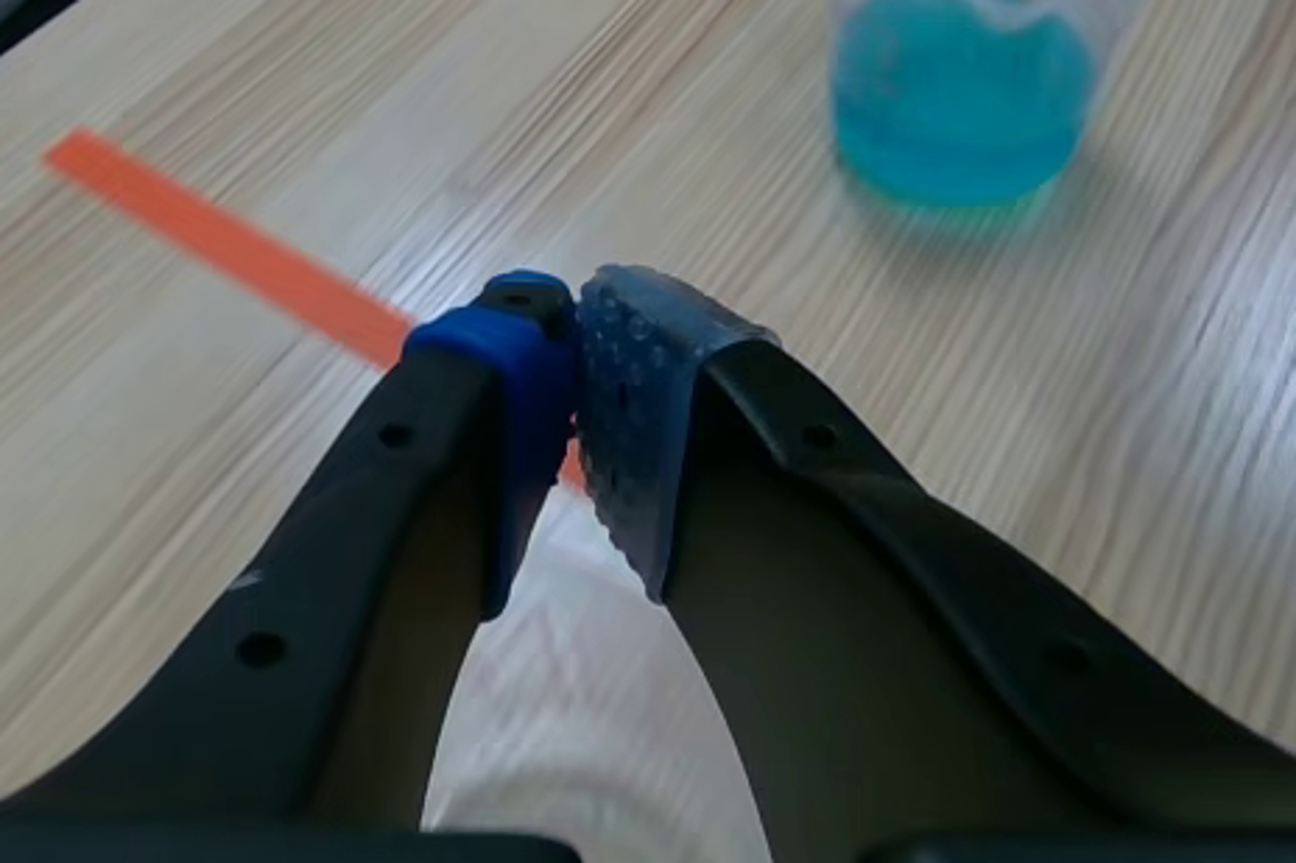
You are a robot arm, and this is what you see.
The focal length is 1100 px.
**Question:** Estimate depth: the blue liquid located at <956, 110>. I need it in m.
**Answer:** 0.307 m

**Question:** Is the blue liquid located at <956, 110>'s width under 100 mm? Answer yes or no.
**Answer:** Yes

